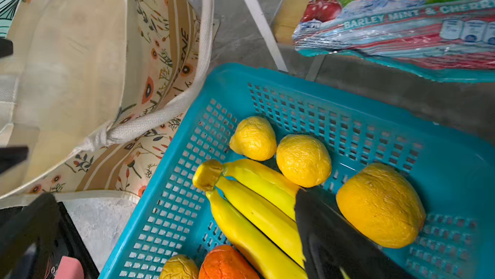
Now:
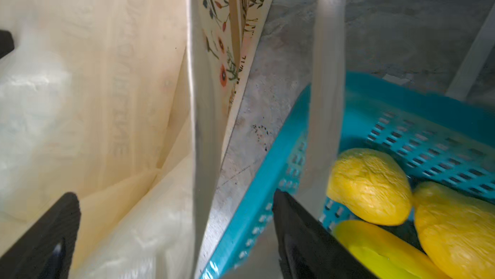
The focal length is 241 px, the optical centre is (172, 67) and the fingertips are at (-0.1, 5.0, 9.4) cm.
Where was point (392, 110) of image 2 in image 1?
[248, 81]
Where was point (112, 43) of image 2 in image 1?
[102, 59]
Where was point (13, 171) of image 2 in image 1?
[40, 110]
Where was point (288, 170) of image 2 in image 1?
[201, 122]
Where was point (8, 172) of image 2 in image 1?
[38, 110]
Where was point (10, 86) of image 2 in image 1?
[40, 68]
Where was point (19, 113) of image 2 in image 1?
[44, 83]
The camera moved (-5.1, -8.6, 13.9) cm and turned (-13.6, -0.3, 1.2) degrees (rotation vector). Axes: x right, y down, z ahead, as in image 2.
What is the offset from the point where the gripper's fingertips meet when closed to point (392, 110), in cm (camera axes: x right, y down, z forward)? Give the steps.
Match in image 1: (248, 81)
Lens distortion: small
Without the rotation = (248, 81) rotated by (13.6, 0.3, -1.2) degrees = (250, 22)
Disparity in x = 250 - 392 = -142 px
Pixels from centre = 250 - 172 = 78 px
Depth = (focal length · move right - pixels from centre · move ahead) / disparity = (241 · (-5.1) - 78 · 13.9) / (-142) = (-1229.1 - 1084.2) / (-142) = -2313.3 / (-142) = 16.3 cm
Right of the camera ≈ 14.8 cm
Down from the camera ≈ 2.7 cm
From the fingertips = (right, down, depth) - fingertips = (14.8, 2.7, 16.3) - (-0.1, 5.0, 9.4) = (14.9, -2.3, 6.9) cm
Between the fingers? no
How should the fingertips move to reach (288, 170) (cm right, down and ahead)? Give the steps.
Match in image 1: (201, 122)
Lens distortion: small
Without the rotation = (201, 122) rotated by (13.6, 0.3, -1.2) degrees = (202, 63)
Disparity in y = 63 - 170 = -107 px
Pixels from centre = 63 - 67 = -4 px
Depth = (focal length · move down - pixels from centre · move ahead) / disparity = (241 · (-8.6) - (-4) · 13.9) / (-107) = (-2072.6 - (-55.6)) / (-107) = -2017 / (-107) = 18.9 cm
Right of the camera ≈ 9.0 cm
Down from the camera ≈ 7.5 cm
From the fingertips = (right, down, depth) - fingertips = (9.0, 7.5, 18.9) - (-0.1, 5.0, 9.4) = (9.1, 2.5, 9.5) cm
Between the fingers? no
